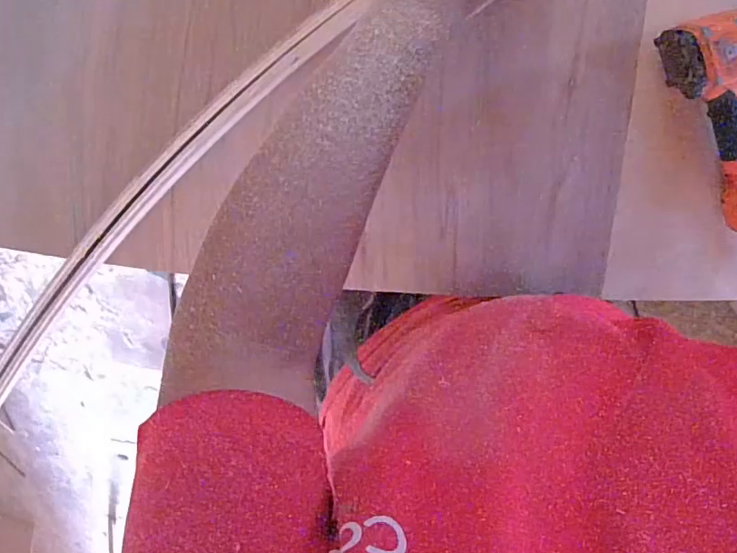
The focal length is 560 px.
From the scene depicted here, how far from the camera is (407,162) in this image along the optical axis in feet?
1.442

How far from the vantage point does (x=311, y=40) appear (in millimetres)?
368

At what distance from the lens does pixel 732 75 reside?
34.3cm

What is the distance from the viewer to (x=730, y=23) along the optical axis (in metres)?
0.331

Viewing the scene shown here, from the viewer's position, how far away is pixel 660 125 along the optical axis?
0.416m

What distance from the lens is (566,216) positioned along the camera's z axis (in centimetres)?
44.8

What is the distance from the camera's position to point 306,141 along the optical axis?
28.3 cm
